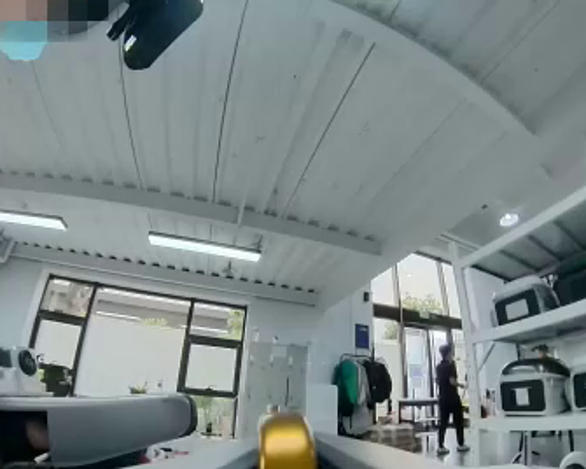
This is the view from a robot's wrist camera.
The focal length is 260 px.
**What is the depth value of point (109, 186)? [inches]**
That's 88.3 in.

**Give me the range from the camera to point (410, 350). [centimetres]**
About 427.0 cm.

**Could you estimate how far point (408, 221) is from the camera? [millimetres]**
The depth is 2588 mm.

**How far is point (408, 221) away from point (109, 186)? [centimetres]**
Somewhere around 288.5 cm.

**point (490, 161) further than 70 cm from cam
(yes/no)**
Yes

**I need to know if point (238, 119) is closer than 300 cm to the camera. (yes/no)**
Yes

